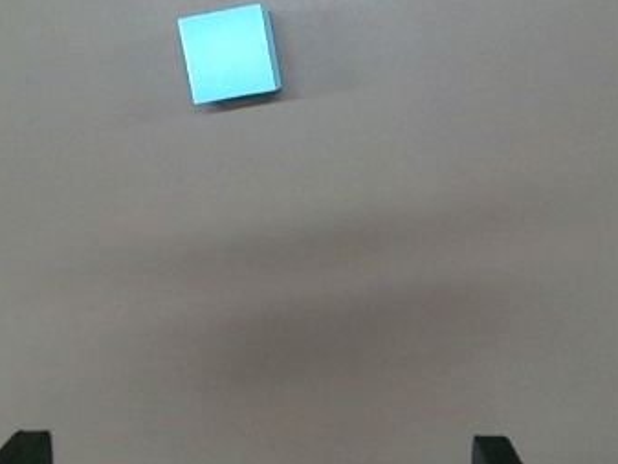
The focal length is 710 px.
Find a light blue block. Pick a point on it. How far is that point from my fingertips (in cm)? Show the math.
Where the fingertips would meet: pixel (265, 449), depth ≈ 16.4 cm
Light blue block: pixel (228, 48), depth ≈ 51.7 cm
Forward = object depth - fingertip depth = 51.7 - 16.4 = 35.3 cm
Right of the fingertips ≈ -4.9 cm
Down from the fingertips ≈ -15.8 cm
Total distance = √(forward² + right² + down²) = √(35.3² + (-4.9)² + (-15.8)²) = 39.0 cm
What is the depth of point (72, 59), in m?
0.564
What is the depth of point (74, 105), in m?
0.570
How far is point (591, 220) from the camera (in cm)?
57.5
